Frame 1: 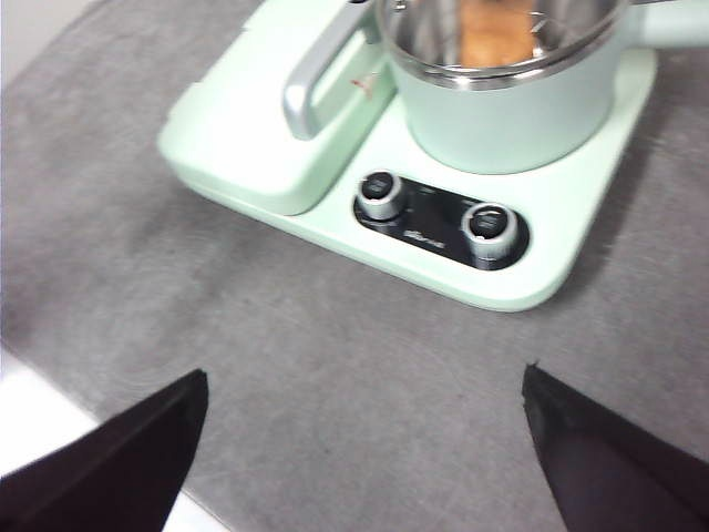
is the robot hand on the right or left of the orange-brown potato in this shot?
left
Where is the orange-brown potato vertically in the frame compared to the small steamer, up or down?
up
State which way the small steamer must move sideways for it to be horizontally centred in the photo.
left
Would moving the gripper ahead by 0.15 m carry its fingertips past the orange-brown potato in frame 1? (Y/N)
N
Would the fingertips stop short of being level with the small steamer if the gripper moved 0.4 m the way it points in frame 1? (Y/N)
N
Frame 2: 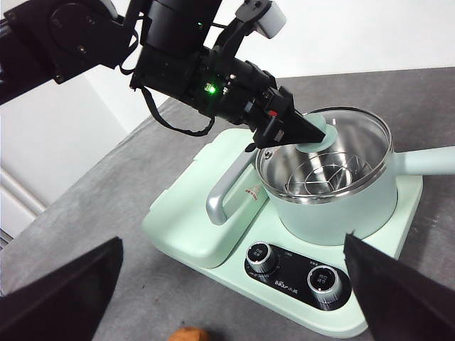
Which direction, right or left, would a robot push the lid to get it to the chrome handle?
left
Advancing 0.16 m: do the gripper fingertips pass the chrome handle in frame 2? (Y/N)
N
